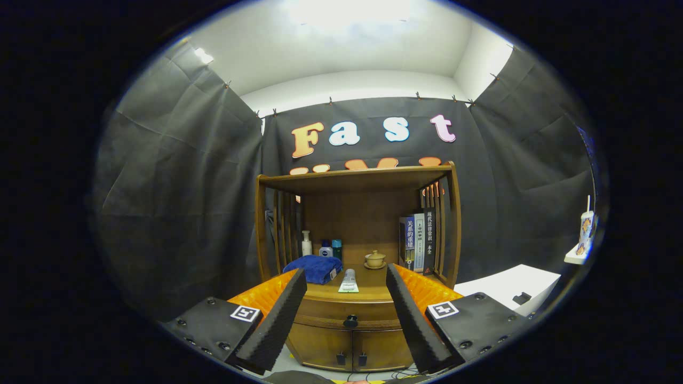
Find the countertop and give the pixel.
column 373, row 291
